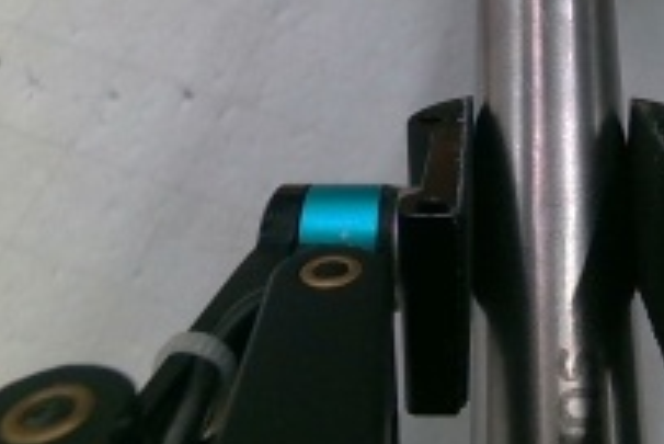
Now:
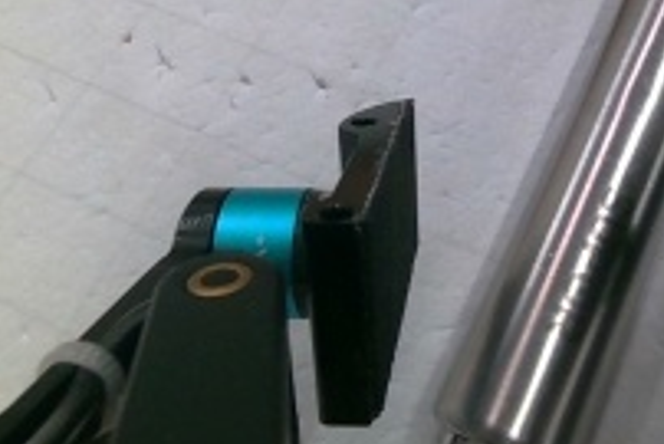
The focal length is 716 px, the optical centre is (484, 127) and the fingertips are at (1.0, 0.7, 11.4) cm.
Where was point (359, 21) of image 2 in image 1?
[223, 30]
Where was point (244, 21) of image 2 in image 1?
[112, 37]
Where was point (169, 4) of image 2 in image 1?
[37, 26]
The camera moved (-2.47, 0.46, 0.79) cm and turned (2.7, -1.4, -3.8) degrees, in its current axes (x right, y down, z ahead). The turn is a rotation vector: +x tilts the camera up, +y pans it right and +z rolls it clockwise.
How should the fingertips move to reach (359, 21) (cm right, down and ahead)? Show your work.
Same point in image 1: (223, 30)
Lens distortion: small
With the camera's turn undone = (223, 30) rotated by (-2.7, 1.4, 3.8) degrees = (250, 49)
Shift in x = 250 − 359 = -109 px
Pixels from centre = 250 − 484 = -234 px
Depth = (focal length × move right − pixels from centre × move ahead) / shift = (716 × (-2.47) − (-234) × 0.79) / (-109) = (-1768.52 − (-184.86)) / (-109) = -1583.66 / (-109) = 14.5 cm
Right of the camera = (x − centre x) × depth / focal length = (359 − 484) × 14.5 / 716 = -2.5 cm
Down from the camera = (y − centre y) × depth / focal length = (21 − 127) × 14.5 / 716 = -2.1 cm
Offset = (right, down, depth) − fingertips = (-2.5, -2.1, 14.5) − (1.0, 0.7, 11.4) = (-3.5, -2.8, 3.1) cm
If I closed now, would that point be between the fingertips? no
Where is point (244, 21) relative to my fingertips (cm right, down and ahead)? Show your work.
Same point in image 1: (112, 37)
Lens distortion: small
With the camera's turn undone = (112, 37) rotated by (-2.7, 1.4, 3.8) degrees = (141, 49)
Shift in x = 141 − 244 = -103 px
Pixels from centre = 141 − 484 = -343 px
Depth = (focal length × move right − pixels from centre × move ahead) / shift = (716 × (-2.47) − (-343) × 0.79) / (-103) = (-1768.52 − (-270.97)) / (-103) = -1497.55 / (-103) = 14.5 cm
Right of the camera = (x − centre x) × depth / focal length = (244 − 484) × 14.5 / 716 = -4.9 cm
Down from the camera = (y − centre y) × depth / focal length = (21 − 127) × 14.5 / 716 = -2.1 cm
Offset = (right, down, depth) − fingertips = (-4.9, -2.1, 14.5) − (1.0, 0.7, 11.4) = (-5.9, -2.8, 3.1) cm
If I closed now, would that point be between the fingertips? no
